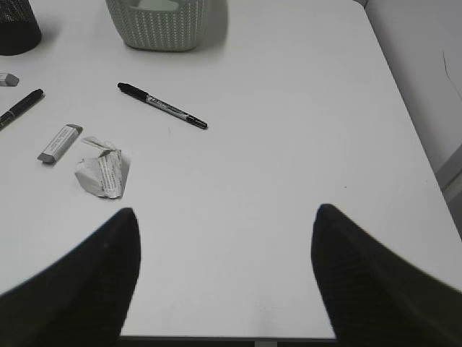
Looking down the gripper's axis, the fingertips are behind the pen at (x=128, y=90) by 374 mm.
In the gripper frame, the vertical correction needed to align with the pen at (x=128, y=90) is 38 mm down.
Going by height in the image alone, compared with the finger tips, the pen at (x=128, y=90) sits higher.
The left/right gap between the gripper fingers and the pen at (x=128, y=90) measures 126 mm left.
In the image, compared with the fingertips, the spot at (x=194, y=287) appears lower.
